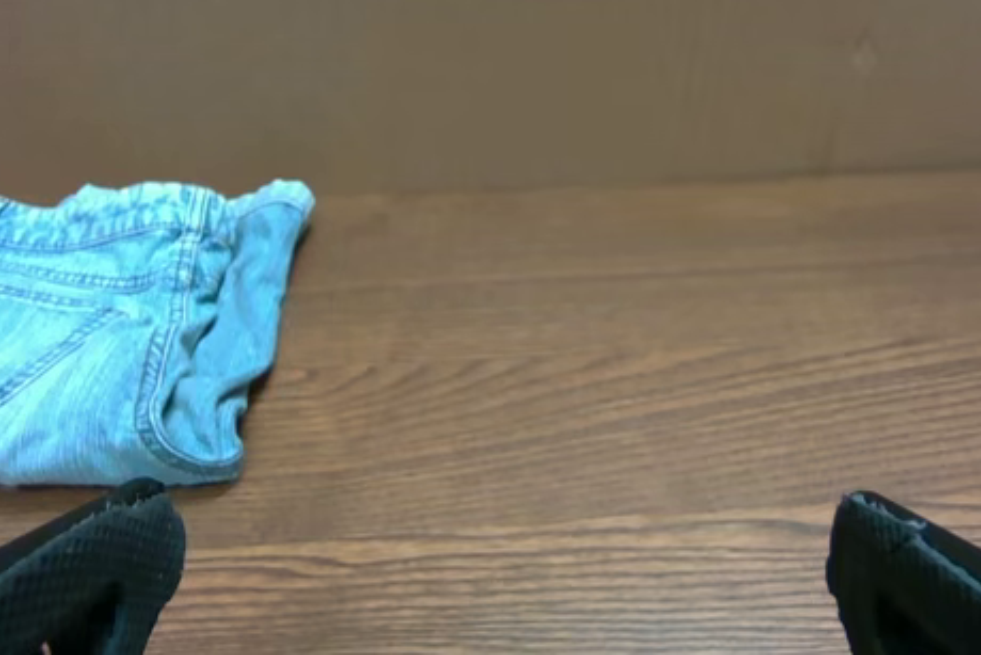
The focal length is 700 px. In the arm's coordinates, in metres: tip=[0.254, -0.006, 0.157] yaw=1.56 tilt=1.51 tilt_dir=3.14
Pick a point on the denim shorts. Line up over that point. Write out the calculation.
Denim shorts: at (45, 357)
Where the gripper would land: below the picture
Offset right in the picture ~ -0.235 m
Offset up in the picture ~ 0.214 m
Picture right, in the arm's axes = (cos(yaw), sin(yaw)) = (cos(1.56), sin(1.56)) = (0.011, 1.000)
Picture up, in the arm's axes = (-sin(yaw), cos(yaw)) = (-1.000, 0.011)
Move = offset right * picture right + offset up * picture up = -0.235 * (0.011, 1.000) + 0.214 * (-1.000, 0.011) = (-0.217, -0.233) m
Target = tip + move = (0.254, -0.006) + (-0.217, -0.233) = (0.037, -0.239) m
Distance to move = sqrt((-0.217)**2 + (-0.233)**2) = 0.318 m
Lined up before moving (within 0.02 m)? 0.318 >= 0.02, so no
